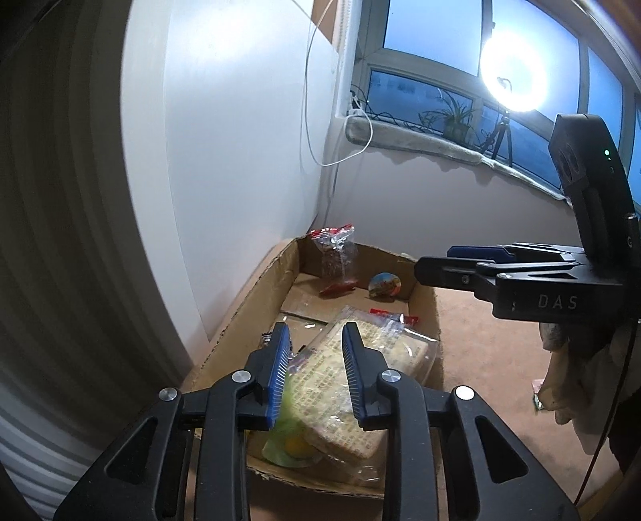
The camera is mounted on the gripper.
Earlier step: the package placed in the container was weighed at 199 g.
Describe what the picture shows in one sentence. Black gripper jaws reach toward an open cardboard box of packaged items on the floor, with a second gripper device at the right and a lit ring light by the windows.
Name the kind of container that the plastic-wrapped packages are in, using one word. Box
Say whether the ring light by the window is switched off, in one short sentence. No, it is lit.
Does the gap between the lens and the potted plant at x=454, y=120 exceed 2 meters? nope
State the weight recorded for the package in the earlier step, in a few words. 199 g
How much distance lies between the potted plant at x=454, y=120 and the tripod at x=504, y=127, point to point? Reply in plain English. Roughly 0.503 meters.
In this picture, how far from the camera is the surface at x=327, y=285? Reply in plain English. I'd estimate 0.301 meters.
